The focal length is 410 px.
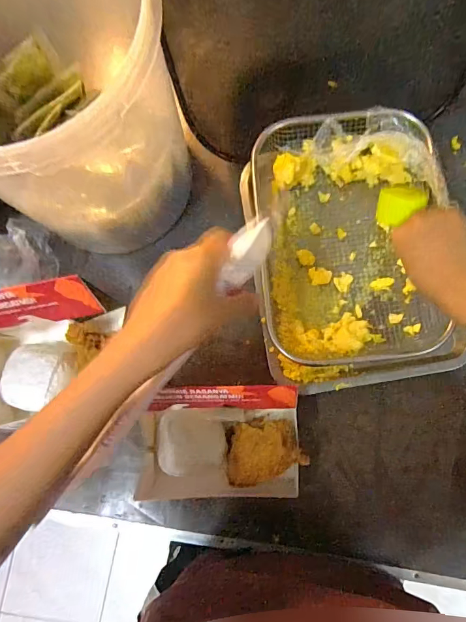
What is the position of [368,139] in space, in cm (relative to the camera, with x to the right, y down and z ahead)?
(16.4, -19.7, 51.0)

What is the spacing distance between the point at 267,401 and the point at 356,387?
0.542ft

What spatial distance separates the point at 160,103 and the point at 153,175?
69 mm

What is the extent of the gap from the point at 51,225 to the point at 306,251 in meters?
0.290

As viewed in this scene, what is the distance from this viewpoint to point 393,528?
0.434 metres

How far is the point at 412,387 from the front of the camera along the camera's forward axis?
46.7 cm

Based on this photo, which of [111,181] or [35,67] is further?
[35,67]

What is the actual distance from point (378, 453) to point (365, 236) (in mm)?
279

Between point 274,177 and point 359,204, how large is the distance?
114 millimetres

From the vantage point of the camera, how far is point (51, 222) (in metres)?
0.501

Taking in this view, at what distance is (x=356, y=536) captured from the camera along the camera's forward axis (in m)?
0.436

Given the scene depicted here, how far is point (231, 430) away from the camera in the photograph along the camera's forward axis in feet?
1.542

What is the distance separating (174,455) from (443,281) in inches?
13.05

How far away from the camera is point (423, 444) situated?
0.455 meters

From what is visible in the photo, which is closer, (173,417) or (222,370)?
(173,417)

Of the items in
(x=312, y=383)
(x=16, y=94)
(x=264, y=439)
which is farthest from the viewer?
(x=16, y=94)

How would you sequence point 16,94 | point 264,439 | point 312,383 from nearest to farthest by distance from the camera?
1. point 264,439
2. point 312,383
3. point 16,94

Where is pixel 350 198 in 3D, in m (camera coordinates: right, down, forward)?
(0.157, -0.141, 0.551)

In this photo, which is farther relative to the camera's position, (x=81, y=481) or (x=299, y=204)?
(x=299, y=204)

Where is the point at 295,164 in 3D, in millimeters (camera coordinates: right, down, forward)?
(80, -169, 523)

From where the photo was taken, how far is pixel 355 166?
53.5 centimetres

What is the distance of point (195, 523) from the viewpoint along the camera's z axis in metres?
0.467

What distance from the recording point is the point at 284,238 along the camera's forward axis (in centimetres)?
54.1
